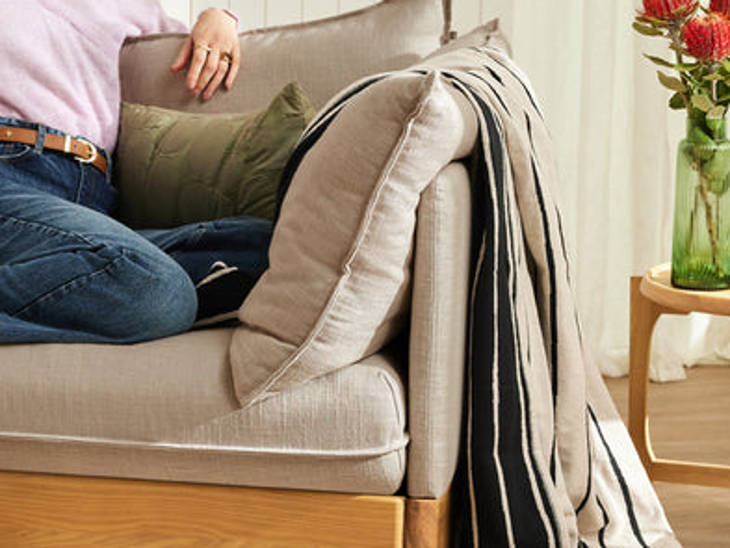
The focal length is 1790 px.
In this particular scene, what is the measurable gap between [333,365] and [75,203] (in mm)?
620

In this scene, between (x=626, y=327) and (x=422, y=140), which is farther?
(x=626, y=327)

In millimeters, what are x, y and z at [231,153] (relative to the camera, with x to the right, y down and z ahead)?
(-206, -186, 2749)

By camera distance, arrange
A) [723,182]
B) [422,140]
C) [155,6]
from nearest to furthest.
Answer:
[422,140] < [723,182] < [155,6]

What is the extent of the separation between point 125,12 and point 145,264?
0.79 meters

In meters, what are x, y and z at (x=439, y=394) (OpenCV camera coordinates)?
(0.09, 0.15, 2.33)

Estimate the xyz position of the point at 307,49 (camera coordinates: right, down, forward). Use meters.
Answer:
(-0.09, -0.37, 2.94)

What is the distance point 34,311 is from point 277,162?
501 millimetres

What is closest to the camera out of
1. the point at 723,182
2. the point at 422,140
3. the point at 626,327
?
the point at 422,140

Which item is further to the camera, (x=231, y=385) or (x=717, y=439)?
(x=717, y=439)

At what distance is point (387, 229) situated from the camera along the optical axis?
7.43 ft

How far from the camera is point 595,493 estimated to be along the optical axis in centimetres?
258

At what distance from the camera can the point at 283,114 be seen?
2739 mm

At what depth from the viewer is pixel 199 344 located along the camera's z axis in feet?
7.81

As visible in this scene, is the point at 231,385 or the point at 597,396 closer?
the point at 231,385

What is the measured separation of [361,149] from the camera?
2269 millimetres

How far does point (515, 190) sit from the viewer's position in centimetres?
244

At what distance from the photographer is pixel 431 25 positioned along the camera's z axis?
2.94 m

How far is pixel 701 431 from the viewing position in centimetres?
353

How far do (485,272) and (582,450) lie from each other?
1.05 ft

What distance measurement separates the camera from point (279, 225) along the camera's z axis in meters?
2.39

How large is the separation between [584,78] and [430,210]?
1.81 metres

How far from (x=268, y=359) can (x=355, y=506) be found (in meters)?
0.22
